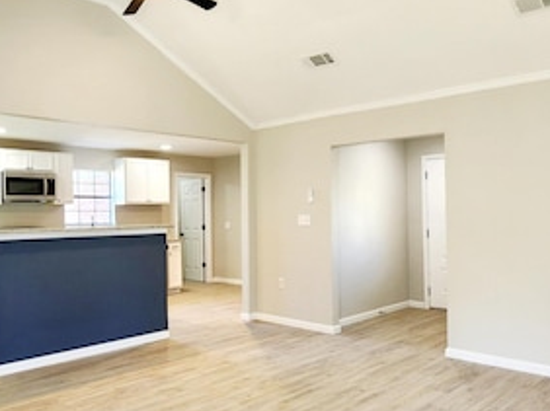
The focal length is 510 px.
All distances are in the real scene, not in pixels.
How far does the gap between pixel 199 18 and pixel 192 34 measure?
0.87 ft

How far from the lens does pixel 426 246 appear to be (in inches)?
286

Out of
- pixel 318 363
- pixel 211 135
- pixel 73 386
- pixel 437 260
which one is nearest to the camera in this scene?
pixel 73 386

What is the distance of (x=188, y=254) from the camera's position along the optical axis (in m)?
9.75

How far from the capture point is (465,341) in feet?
16.0

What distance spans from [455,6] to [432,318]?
395 cm

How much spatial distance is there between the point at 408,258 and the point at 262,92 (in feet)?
10.6

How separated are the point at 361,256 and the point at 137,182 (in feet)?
12.5

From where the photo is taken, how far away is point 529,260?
179 inches

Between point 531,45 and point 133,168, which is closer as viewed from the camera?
point 531,45

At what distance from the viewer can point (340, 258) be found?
599 centimetres

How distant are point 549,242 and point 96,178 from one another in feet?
20.7

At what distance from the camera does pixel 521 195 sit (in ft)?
15.1

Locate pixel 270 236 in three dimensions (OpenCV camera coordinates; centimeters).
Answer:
(-10, 39, 637)

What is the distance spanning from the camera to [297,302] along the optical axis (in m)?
6.11

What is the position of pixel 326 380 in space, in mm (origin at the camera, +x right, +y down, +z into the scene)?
(385, 1407, 4175)

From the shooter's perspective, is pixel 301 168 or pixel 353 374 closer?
pixel 353 374

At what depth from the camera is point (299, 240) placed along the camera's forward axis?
6.09 m

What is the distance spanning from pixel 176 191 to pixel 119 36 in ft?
15.1

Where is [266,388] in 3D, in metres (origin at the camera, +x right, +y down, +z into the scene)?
(-0.09, 1.41, 3.96)

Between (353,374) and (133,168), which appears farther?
(133,168)

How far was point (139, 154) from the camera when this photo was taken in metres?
8.46

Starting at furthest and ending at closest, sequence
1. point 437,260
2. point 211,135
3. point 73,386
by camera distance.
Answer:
point 437,260 > point 211,135 > point 73,386
